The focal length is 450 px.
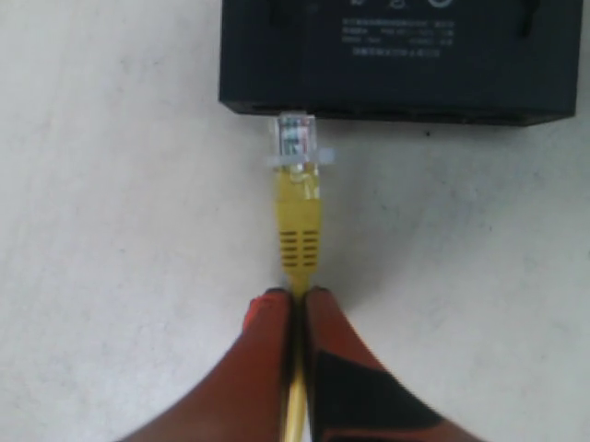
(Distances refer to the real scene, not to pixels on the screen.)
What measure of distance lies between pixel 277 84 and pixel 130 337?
8.5 centimetres

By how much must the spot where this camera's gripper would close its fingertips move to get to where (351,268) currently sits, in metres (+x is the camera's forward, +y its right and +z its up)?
(0.009, 0.015, 0.013)

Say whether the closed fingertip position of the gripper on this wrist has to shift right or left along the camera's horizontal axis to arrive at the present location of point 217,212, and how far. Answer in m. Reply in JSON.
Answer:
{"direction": "left", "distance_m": 0.023}

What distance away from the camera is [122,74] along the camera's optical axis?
129mm

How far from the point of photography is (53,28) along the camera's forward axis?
0.426 feet

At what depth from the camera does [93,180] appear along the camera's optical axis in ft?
0.431

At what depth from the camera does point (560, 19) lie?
102 millimetres

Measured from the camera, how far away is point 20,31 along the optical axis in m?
0.130

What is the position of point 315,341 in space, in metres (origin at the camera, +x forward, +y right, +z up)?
(0.088, 0.004, -0.027)

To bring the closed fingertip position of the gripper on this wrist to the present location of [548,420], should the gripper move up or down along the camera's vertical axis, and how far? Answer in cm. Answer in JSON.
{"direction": "down", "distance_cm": 2.9}

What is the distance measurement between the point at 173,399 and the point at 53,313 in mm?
43

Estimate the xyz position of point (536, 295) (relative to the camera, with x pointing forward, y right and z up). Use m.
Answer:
(0.126, 0.067, -0.026)

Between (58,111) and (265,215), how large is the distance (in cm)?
6.6

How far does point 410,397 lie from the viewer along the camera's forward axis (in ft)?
0.232

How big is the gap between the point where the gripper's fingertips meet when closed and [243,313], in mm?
20

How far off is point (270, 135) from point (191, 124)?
0.023 m

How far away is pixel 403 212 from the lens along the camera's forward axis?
0.127 m

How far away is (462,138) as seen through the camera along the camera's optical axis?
4.93 inches

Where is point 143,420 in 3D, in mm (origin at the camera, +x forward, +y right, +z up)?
(134, -44, -64)

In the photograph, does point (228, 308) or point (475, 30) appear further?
point (228, 308)

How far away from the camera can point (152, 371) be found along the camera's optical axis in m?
0.133

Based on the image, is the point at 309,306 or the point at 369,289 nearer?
the point at 309,306

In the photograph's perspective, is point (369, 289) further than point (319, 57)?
Yes

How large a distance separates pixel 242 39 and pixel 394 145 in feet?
0.164
